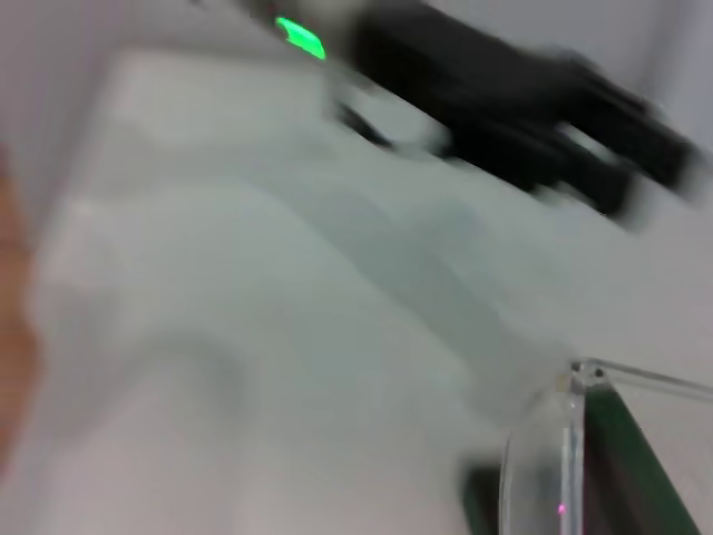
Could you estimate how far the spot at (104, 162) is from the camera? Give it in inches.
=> 21.2 in or so.
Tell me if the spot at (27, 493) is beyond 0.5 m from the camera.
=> No
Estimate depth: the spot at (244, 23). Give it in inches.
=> Looks like 27.8 in.
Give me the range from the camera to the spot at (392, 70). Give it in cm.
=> Roughly 31.9 cm.
